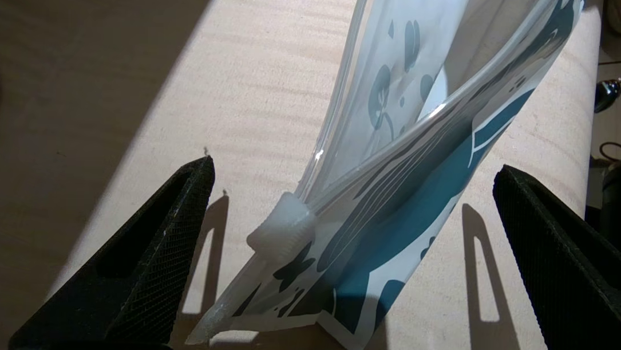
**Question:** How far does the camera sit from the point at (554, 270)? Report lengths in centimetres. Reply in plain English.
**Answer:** The point at (554, 270) sits 8.4 cm from the camera.

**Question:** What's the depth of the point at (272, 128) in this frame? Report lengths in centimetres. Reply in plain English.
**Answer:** The point at (272, 128) has a depth from the camera of 16.8 cm.

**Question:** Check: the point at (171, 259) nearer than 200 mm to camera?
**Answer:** Yep

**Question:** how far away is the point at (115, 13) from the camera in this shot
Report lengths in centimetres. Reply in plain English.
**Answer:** The point at (115, 13) lies at roughly 19.0 cm from the camera.

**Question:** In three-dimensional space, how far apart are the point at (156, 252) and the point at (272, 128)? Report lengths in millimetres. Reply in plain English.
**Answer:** The estimated distance from the point at (272, 128) to the point at (156, 252) is 97 mm.

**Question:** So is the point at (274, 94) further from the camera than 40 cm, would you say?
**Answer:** Nope

